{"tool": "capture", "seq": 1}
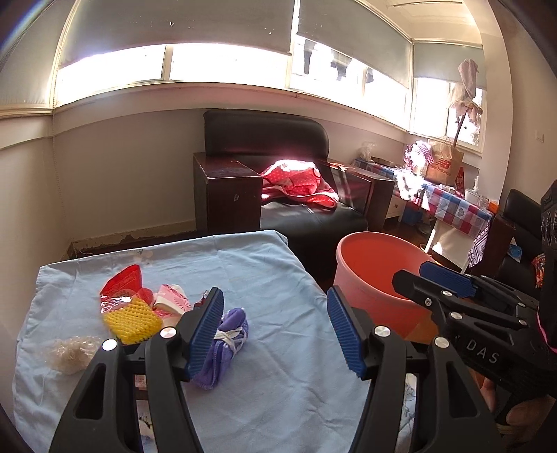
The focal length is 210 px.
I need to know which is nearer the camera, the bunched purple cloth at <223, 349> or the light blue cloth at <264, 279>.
the bunched purple cloth
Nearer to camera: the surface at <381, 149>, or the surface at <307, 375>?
the surface at <307, 375>
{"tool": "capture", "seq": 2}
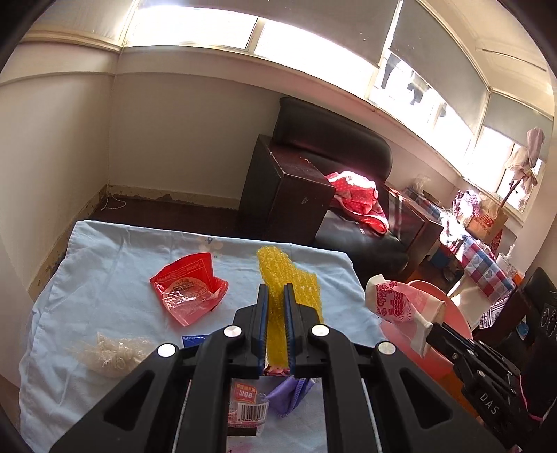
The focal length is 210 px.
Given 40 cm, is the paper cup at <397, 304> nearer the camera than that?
yes
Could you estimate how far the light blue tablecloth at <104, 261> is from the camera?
roughly 24.3 cm
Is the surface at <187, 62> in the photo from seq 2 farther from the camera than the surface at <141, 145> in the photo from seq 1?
no
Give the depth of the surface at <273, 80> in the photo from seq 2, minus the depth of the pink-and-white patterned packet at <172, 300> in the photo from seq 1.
72.8 cm
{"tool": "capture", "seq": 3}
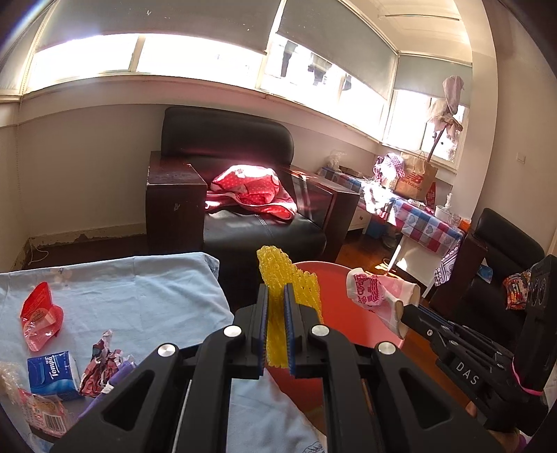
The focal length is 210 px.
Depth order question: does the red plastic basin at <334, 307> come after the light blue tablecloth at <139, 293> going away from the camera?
yes
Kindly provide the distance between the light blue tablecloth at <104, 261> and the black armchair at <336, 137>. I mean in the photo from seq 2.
roughly 118.8 cm
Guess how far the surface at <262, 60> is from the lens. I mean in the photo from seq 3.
roughly 110.2 cm
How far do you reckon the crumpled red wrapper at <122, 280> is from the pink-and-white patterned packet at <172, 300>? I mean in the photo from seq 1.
roughly 12.3 cm
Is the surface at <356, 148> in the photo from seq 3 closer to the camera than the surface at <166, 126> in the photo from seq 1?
no
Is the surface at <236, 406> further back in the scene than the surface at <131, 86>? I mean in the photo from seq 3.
no
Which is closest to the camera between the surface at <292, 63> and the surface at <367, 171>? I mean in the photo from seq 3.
the surface at <292, 63>
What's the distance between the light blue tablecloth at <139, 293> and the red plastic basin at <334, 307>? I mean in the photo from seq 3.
roughly 35.6 cm
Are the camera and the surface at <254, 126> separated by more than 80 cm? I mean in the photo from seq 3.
yes
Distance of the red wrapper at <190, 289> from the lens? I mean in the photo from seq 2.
roughly 25.8 cm
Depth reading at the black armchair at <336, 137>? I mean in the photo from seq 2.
roughly 108.1 cm
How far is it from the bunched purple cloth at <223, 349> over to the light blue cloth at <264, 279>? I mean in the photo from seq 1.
roughly 16.5 cm
